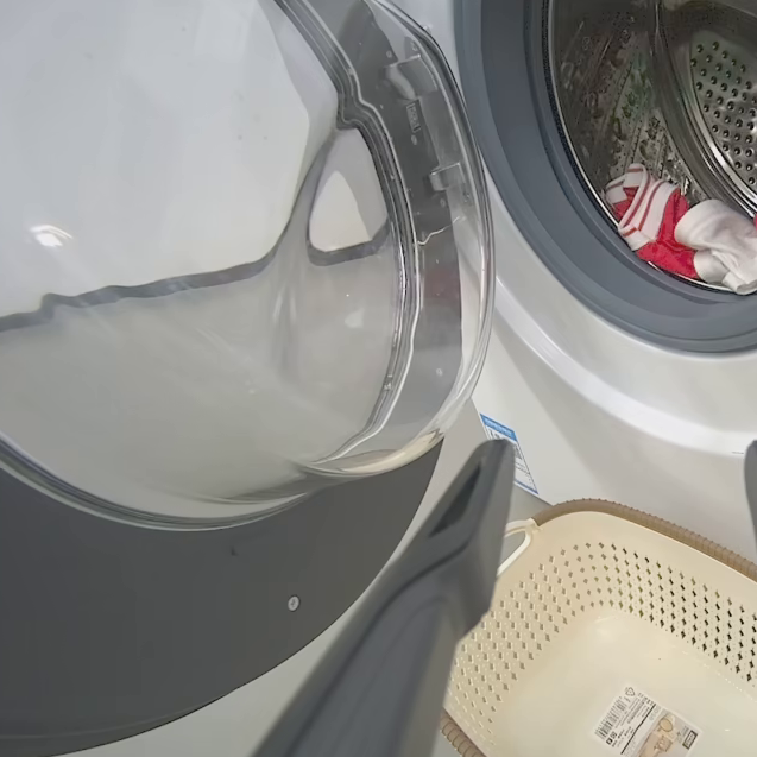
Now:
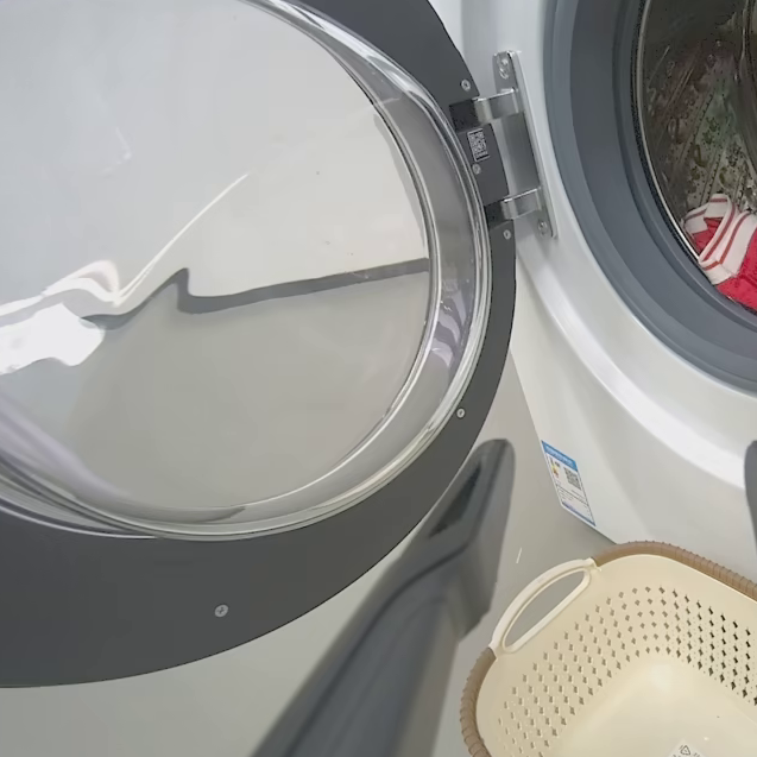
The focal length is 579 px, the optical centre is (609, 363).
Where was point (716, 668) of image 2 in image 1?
[662, 617]
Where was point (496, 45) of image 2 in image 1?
[408, 22]
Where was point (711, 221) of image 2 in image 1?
[629, 190]
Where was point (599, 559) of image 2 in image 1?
[539, 518]
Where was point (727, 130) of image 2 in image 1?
[646, 104]
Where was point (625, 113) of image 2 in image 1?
[540, 87]
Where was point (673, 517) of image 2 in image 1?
[608, 476]
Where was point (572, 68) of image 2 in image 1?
[483, 43]
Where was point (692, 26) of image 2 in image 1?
[604, 2]
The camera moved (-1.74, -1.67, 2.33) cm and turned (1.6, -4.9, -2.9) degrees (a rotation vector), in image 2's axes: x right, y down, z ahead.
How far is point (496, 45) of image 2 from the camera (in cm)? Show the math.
In image 1: (408, 22)
Lens distortion: too large to triangulate
Depth by eye ≈ 43.3 cm
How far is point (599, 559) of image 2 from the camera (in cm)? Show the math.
In image 1: (539, 518)
Lens distortion: small
Corrected for the turn = (539, 518) rotated by (-1.6, 4.9, 2.9) degrees = (580, 532)
Shift in y = 532 - 559 = -27 px
Pixels from centre = 532 - 363 = 169 px
Depth = (focal length × move down - pixels from centre × move ahead) / shift = (579 × (-1.67) - 169 × 2.33) / (-27) = (-966.93 - 393.77) / (-27) = -1360.7 / (-27) = 50.4 cm
